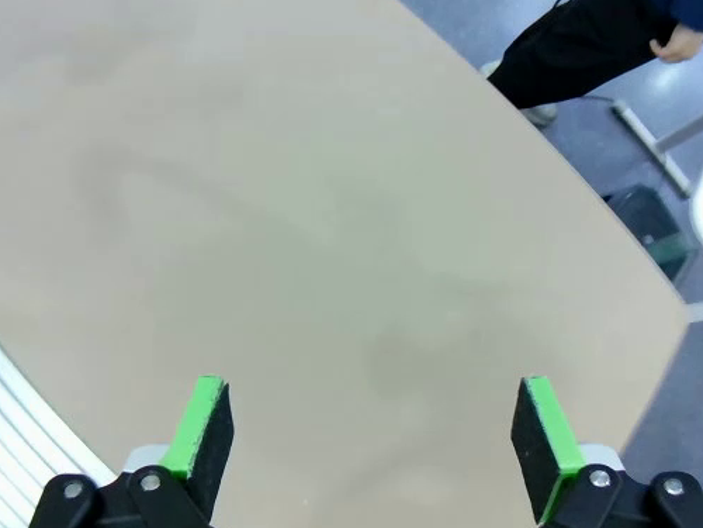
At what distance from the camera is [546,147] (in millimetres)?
593

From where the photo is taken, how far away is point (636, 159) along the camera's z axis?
1.792 meters

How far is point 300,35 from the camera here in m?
0.544

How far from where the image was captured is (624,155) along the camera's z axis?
1781 mm

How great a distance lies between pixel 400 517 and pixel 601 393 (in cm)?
27.7

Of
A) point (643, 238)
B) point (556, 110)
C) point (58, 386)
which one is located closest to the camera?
point (58, 386)

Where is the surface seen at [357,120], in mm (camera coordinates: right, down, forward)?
(7, -155, 538)

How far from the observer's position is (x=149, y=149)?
47.9 cm

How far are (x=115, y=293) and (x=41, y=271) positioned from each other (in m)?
0.082

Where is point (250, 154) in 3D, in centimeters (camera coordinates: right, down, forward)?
(-10.2, -11.1, 50.3)

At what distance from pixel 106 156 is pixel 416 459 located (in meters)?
0.434

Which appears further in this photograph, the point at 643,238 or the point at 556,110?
the point at 556,110

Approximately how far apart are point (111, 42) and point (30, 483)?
533 mm

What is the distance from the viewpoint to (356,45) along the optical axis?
21.98 inches

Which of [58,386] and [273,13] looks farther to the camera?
[273,13]

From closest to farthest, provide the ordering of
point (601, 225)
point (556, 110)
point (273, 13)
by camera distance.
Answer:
1. point (273, 13)
2. point (601, 225)
3. point (556, 110)

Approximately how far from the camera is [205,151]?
49.3 centimetres

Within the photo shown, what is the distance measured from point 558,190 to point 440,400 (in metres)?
0.292

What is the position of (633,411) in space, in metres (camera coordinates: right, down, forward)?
(0.349, 0.185, 0.549)

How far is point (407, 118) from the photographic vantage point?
1.815 feet

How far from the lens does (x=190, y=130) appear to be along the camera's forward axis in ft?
1.619

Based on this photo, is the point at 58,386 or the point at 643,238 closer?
the point at 58,386

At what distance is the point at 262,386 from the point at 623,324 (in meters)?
0.435
